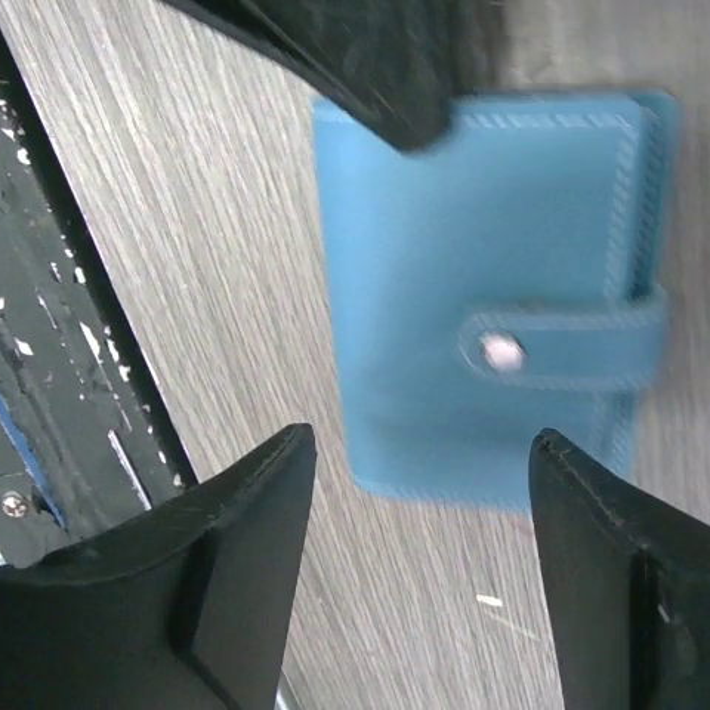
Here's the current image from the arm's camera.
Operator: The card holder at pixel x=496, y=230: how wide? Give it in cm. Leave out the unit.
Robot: 7.5
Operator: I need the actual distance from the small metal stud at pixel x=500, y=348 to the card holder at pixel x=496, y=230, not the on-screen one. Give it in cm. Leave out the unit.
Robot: 2.5
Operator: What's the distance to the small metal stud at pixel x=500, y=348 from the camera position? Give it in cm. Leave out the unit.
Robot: 13.7
